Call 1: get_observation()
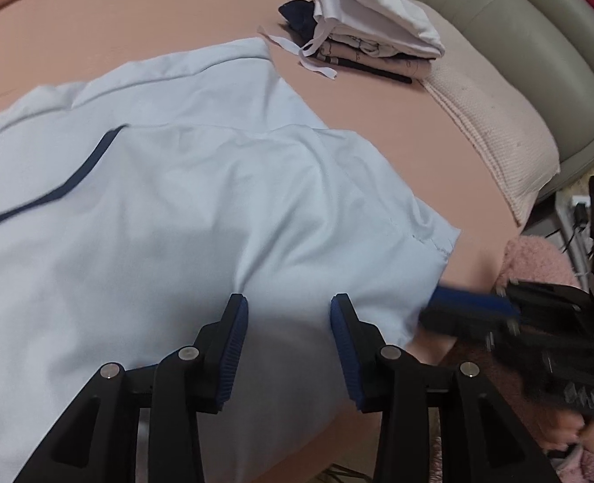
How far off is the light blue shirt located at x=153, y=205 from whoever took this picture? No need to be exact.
12 centimeters.
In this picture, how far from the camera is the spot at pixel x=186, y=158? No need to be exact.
14 centimeters.
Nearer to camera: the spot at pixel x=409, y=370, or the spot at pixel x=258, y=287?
The spot at pixel x=409, y=370.
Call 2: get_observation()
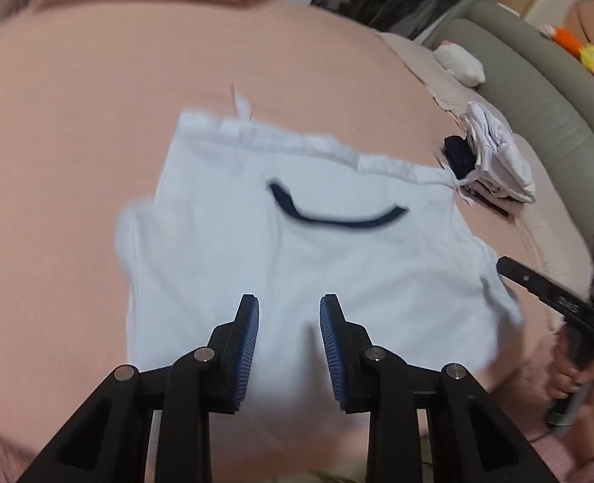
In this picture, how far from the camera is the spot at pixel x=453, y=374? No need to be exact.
6 centimeters.
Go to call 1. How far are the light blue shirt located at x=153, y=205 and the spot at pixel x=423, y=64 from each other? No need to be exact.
39 centimeters.
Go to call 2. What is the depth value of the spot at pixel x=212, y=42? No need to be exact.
38 centimeters.
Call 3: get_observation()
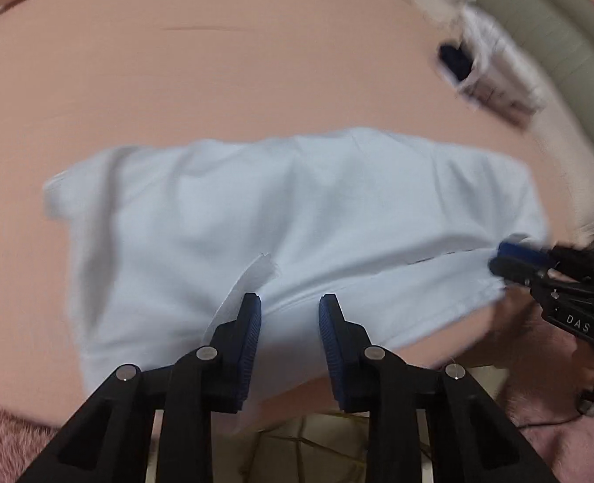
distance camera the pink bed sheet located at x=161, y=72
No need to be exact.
20 centimeters.
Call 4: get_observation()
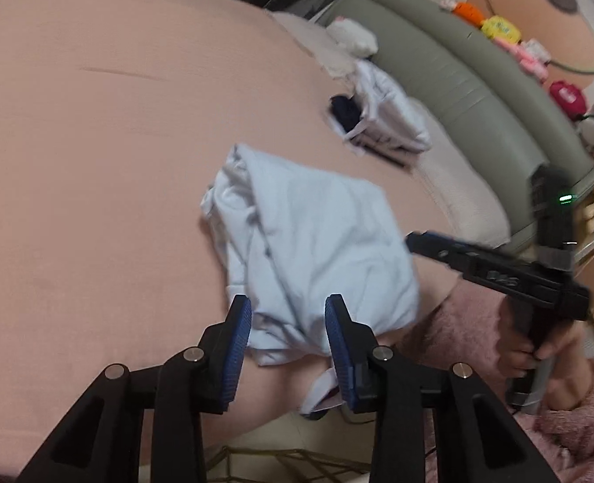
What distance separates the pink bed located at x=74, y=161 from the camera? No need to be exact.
14 centimeters.
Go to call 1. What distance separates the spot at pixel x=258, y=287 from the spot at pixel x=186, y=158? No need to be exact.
8 centimeters.
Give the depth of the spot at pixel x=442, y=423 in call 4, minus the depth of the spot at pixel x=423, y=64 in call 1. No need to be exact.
-24 centimeters.
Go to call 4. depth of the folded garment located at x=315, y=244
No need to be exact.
15 centimeters.
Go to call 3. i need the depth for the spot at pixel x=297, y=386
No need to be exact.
14 centimeters.
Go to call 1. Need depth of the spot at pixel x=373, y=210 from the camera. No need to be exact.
15 centimeters.
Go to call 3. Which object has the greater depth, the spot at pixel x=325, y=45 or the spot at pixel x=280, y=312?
The spot at pixel x=325, y=45.
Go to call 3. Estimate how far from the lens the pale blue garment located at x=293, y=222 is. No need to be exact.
15 centimeters.
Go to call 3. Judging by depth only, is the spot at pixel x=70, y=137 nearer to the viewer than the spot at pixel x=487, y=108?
Yes.
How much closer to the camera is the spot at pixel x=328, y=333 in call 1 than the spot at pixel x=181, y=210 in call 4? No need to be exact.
6 centimeters.
